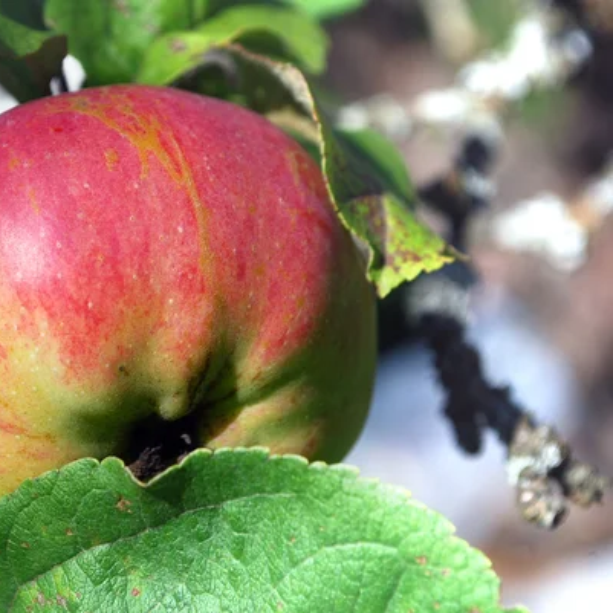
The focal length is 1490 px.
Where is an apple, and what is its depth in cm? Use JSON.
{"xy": [103, 297], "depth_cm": 19.2}
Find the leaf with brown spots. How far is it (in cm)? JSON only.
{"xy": [366, 190], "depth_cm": 22.1}
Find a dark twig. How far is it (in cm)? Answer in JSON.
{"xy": [497, 408], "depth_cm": 26.8}
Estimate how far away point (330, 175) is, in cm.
21.2
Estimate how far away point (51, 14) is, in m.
0.23
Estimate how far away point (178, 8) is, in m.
0.24
